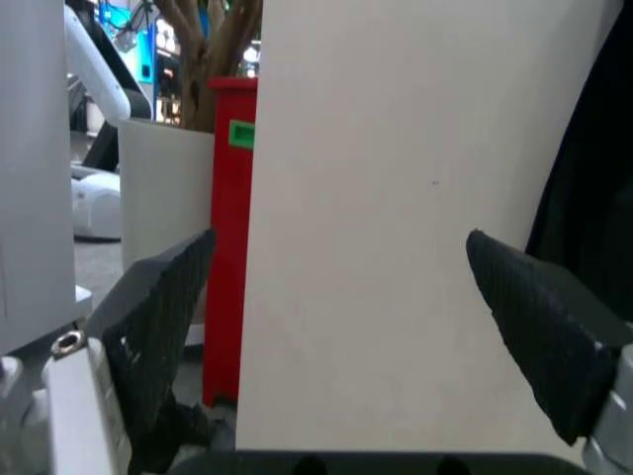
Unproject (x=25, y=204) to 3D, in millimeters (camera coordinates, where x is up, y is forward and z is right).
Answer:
(62, 717, -657)

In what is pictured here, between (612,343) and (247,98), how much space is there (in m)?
0.67

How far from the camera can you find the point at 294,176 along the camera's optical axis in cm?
49.6

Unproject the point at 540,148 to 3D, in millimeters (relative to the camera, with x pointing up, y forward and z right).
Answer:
(86, 399, 280)

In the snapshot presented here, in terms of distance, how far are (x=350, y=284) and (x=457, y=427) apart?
22.4 cm

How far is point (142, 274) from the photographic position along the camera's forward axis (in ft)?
0.30

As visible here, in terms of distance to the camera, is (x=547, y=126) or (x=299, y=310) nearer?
(x=547, y=126)

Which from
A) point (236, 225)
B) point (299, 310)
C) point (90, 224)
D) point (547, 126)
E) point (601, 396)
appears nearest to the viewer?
point (601, 396)

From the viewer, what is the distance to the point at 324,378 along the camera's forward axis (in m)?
0.53

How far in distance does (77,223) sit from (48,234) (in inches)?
34.17

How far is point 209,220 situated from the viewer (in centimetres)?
81.8

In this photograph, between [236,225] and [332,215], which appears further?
[236,225]

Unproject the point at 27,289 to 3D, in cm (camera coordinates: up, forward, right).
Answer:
(-8.5, 74.6, -67.9)

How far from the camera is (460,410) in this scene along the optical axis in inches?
18.61

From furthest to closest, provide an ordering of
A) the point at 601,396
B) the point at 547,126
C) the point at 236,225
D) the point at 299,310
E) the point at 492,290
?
the point at 236,225 → the point at 299,310 → the point at 547,126 → the point at 492,290 → the point at 601,396

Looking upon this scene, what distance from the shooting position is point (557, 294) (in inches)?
3.47

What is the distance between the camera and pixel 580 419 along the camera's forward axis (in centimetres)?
8.0

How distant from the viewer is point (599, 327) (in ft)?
0.26

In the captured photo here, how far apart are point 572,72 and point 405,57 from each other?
19.4 centimetres

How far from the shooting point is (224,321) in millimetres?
732

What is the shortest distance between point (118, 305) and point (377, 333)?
44.6cm

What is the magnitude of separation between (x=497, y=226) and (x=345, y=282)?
0.713ft

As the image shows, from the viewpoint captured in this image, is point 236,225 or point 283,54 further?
point 236,225
